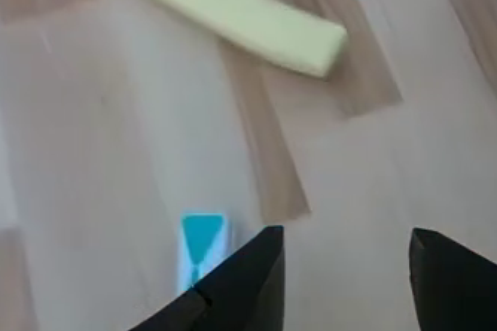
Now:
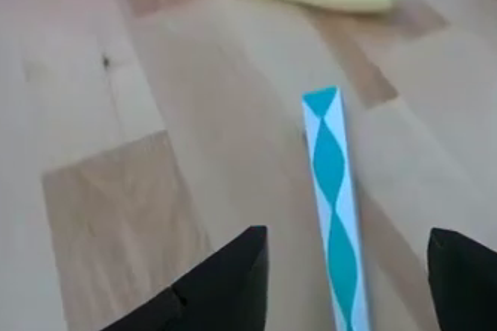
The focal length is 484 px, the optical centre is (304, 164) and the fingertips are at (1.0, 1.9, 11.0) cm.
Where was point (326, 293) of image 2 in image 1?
out of view
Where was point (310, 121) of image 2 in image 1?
[184, 260]
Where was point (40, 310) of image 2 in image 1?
out of view
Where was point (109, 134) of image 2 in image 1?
out of view
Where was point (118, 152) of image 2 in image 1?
out of view
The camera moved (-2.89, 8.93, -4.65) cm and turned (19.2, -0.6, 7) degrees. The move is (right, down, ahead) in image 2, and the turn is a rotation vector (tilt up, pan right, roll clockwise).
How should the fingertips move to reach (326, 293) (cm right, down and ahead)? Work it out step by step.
In image 1: out of view, so can't triangulate
Depth by eye ≈ 13.9 cm
Right of the camera = (x - centre x) * depth / focal length = (326 - 304) * 13.9 / 484 = 0.6 cm
Down from the camera = (y - centre y) * depth / focal length = (293 - 164) * 13.9 / 484 = 3.7 cm
Offset = (right, down, depth) - fingertips = (0.6, 3.7, 13.9) - (1.0, 1.9, 11.0) = (-0.4, 1.8, 2.9) cm
If I closed now, would that point be between the fingertips? no
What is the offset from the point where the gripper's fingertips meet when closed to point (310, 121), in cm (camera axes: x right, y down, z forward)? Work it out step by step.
In image 1: (184, 260)
Lens distortion: small
Corrected for the turn = (184, 260) rotated by (-19.2, 0.6, -7) degrees = (198, 464)
Disparity in y = 464 - 121 = 343 px
Pixels from centre = 464 - 164 = 300 px
Depth = (focal length * move down - pixels from centre * move ahead) / disparity = (484 * 8.93 - 300 * (-4.65)) / 343 = (4322.12 - (-1395)) / 343 = 5717.12 / 343 = 16.7 cm
Right of the camera = (x - centre x) * depth / focal length = (310 - 304) * 16.7 / 484 = 0.2 cm
Down from the camera = (y - centre y) * depth / focal length = (121 - 164) * 16.7 / 484 = -1.5 cm
Offset = (right, down, depth) - fingertips = (0.2, -1.5, 16.7) - (1.0, 1.9, 11.0) = (-0.8, -3.4, 5.7) cm
If I closed now, would that point be between the fingertips? no
